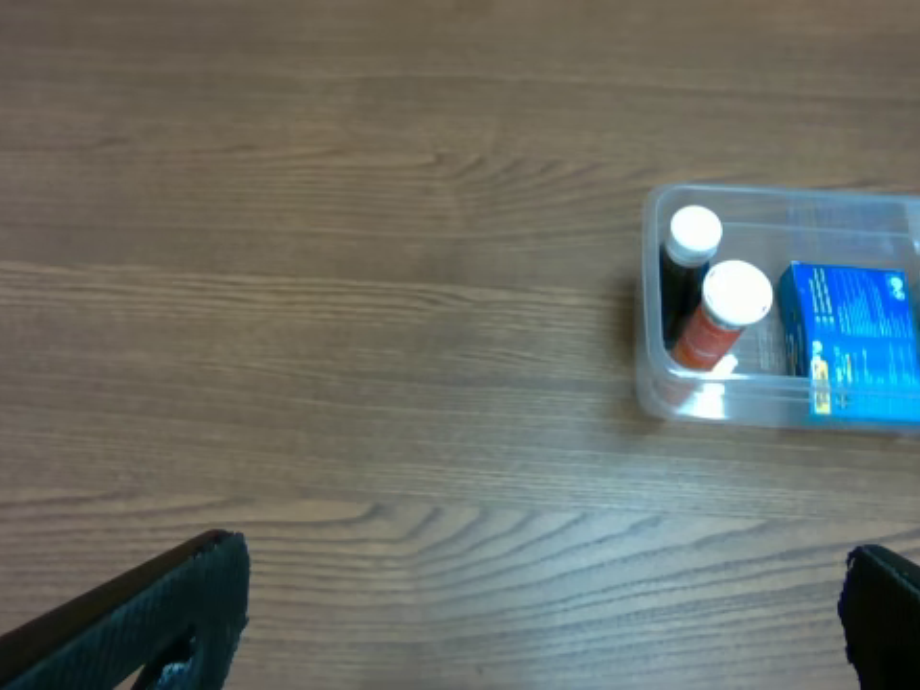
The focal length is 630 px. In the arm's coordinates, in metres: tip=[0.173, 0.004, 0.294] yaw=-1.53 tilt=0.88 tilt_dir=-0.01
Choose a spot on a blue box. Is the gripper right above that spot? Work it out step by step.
Blue box: pixel (850, 324)
Spot straight below the gripper: (512, 613)
Offset right in the image ~ 0.223 m
Offset up in the image ~ 0.180 m
Image right, in the arm's axes = (cos(yaw), sin(yaw)) = (cos(-1.53), sin(-1.53)) = (0.041, -0.999)
Image up, in the arm's axes = (-sin(yaw), cos(yaw)) = (0.999, 0.041)
Move = offset right * image right + offset up * image up = 0.223 * (0.041, -0.999) + 0.180 * (0.999, 0.041) = (0.189, -0.215) m
New position = tip + move = (0.173, 0.004) + (0.189, -0.215) = (0.362, -0.211) m
Distance to move = sqrt(0.189**2 + (-0.215)**2) = 0.286 m
Lined up (within 0.02 m)? 0.286 >= 0.02, so no
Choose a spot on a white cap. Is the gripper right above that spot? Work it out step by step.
White cap: pixel (696, 229)
Spot straight below the gripper: (512, 613)
Offset right in the image ~ 0.096 m
Offset up in the image ~ 0.197 m
Image right, in the arm's axes = (cos(yaw), sin(yaw)) = (cos(-1.53), sin(-1.53)) = (0.041, -0.999)
Image up, in the arm's axes = (-sin(yaw), cos(yaw)) = (0.999, 0.041)
Move = offset right * image right + offset up * image up = 0.096 * (0.041, -0.999) + 0.197 * (0.999, 0.041) = (0.201, -0.088) m
New position = tip + move = (0.173, 0.004) + (0.201, -0.088) = (0.374, -0.084) m
Distance to move = sqrt(0.201**2 + (-0.088)**2) = 0.219 m
Lined up (within 0.02 m)? 0.219 >= 0.02, so no
